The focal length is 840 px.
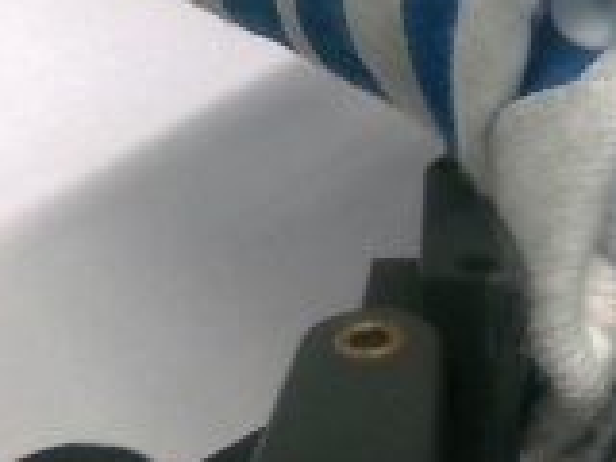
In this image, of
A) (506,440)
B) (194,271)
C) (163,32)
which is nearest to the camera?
(506,440)

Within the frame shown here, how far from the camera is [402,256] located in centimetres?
23.3

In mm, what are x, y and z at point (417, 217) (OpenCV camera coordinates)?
(31, -4, 238)

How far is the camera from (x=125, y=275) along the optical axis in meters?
0.23

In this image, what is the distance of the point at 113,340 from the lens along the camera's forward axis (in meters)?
0.23

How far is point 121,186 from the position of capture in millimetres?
247

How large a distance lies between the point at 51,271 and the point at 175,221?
33 millimetres

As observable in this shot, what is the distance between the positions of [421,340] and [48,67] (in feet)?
0.72

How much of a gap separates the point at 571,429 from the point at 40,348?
17.2 centimetres

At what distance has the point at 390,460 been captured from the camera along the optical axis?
0.06 m

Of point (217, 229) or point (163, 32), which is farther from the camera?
point (163, 32)

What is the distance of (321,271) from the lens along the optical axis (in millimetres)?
231

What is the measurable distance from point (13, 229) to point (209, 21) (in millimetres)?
86

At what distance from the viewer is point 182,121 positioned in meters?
0.26

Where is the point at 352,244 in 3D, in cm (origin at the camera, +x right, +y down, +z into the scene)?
(1.3, 0.4, 23.5)

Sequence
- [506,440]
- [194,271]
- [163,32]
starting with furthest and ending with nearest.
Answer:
[163,32] > [194,271] > [506,440]

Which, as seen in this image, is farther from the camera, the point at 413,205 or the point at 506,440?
the point at 413,205

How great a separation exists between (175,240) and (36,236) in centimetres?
3.5

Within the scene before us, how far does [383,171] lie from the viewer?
0.806ft

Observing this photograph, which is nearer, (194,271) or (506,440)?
(506,440)

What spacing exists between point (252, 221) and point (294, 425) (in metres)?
0.18

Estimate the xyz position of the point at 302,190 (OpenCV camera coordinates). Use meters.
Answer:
(-0.001, -0.011, 0.244)

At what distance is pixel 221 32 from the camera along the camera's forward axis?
0.893 feet
